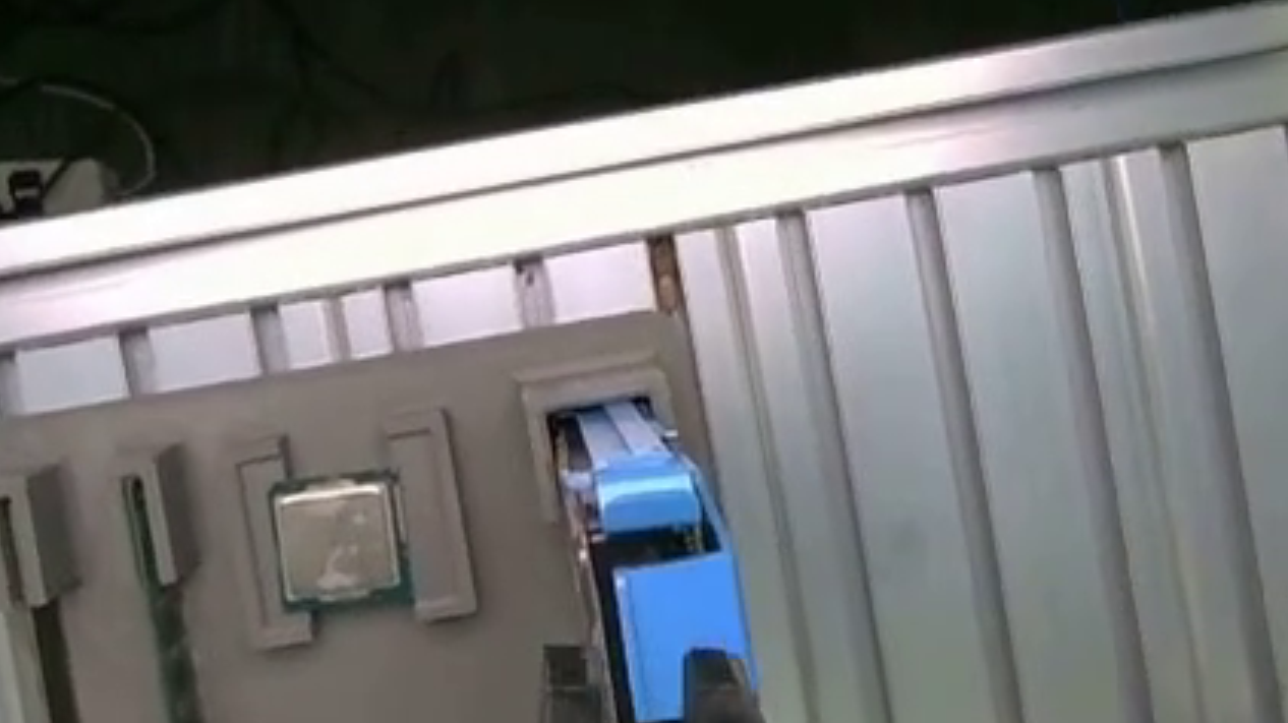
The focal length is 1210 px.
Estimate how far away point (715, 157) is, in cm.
36.7
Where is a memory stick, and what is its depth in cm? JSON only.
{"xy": [169, 660], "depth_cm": 33.1}
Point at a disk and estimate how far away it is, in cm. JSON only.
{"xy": [642, 510], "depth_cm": 20.3}
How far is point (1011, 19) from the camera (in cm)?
121.7
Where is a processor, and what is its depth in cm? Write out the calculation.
Location: (340, 544)
Edges: (274, 548), (402, 533)
Apparent size = √((402 − 274)² + (548 − 533)²) = 129 px
Physical size ≈ 3.6 cm
Distance = focal length × physical size / apparent size = 1210 × 3.6 / 129 = 33.8 cm
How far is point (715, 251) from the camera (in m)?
0.363
